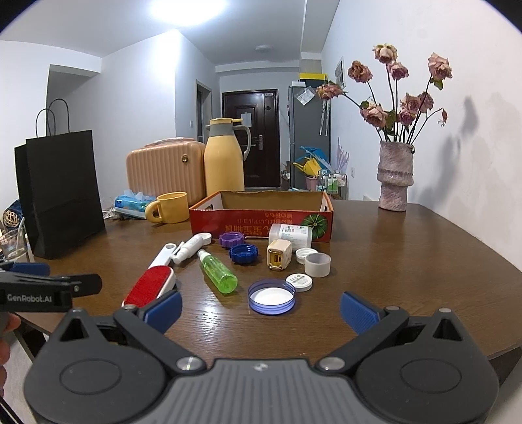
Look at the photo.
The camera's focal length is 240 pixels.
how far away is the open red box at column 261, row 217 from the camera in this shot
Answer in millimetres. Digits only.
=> 527
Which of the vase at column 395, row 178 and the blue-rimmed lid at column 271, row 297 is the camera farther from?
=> vase
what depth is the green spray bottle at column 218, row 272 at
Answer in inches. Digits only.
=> 14.3
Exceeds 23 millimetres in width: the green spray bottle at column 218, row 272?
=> Yes.
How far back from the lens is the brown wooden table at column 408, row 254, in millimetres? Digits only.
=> 451
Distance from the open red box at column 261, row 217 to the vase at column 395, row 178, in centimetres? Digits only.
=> 50.6
